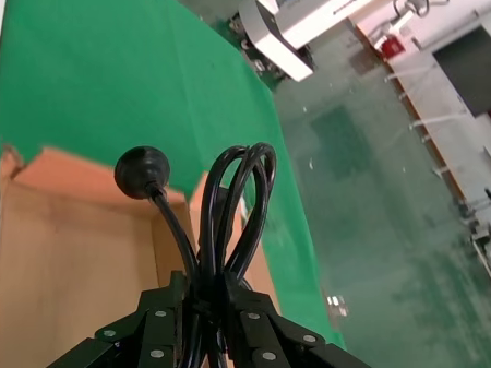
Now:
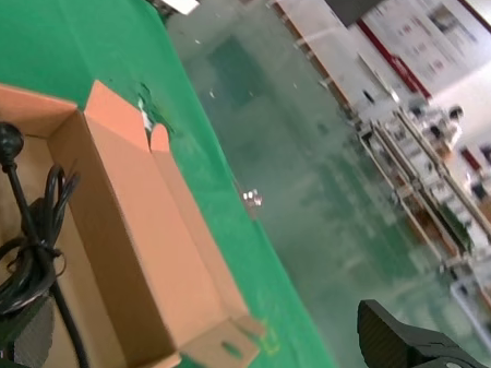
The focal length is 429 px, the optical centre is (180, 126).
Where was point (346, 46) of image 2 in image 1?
[471, 136]
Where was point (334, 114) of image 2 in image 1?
[445, 207]
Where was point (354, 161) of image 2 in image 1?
[462, 265]
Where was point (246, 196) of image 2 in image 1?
[330, 301]
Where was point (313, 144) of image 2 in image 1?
[415, 237]
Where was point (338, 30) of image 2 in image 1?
[464, 117]
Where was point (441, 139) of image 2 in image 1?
out of view
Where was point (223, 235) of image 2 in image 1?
hidden
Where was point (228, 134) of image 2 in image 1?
[321, 209]
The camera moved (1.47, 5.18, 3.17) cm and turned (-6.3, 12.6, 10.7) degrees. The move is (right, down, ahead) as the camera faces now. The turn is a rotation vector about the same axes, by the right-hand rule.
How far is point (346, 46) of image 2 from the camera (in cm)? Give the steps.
Match in image 1: (471, 136)
Lens distortion: small
Without the rotation = (471, 136) rotated by (6.3, -12.6, -10.7) degrees = (345, 50)
Parallax in y = 50 − 46 = 4 px, too small to triangulate
Depth ≈ 662.0 cm
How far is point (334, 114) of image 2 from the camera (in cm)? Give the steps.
Match in image 1: (445, 207)
Lens distortion: small
Without the rotation = (445, 207) rotated by (6.3, -12.6, -10.7) degrees = (332, 117)
Parallax in y = 117 − 114 = 3 px, too small to triangulate
Depth ≈ 637.4 cm
